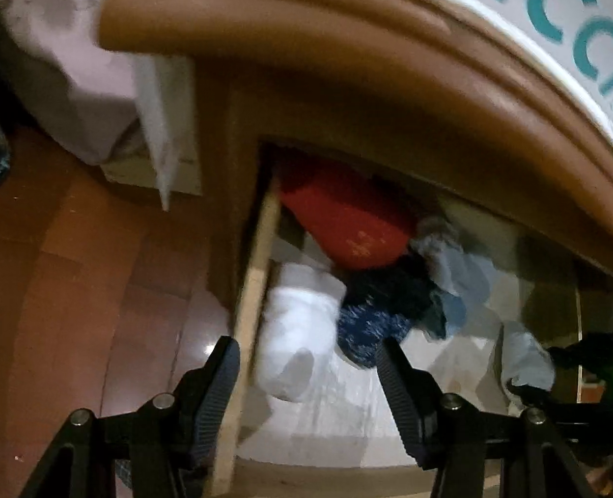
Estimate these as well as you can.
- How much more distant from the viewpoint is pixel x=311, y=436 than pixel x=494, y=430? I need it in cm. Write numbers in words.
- Fourteen centimetres.
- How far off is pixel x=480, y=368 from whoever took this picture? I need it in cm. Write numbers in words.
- Twenty-six centimetres.
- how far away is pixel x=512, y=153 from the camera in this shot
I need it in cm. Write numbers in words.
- Eight centimetres.
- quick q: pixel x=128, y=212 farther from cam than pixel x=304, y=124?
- Yes.
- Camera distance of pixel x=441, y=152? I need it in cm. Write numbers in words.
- Twelve centimetres.
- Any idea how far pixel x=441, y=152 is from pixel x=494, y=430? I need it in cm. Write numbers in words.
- Eleven centimetres.
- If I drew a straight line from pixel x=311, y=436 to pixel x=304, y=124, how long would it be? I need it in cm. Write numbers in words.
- Twenty-two centimetres.
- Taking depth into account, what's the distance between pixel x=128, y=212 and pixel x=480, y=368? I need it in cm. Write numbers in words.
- Sixty-one centimetres.
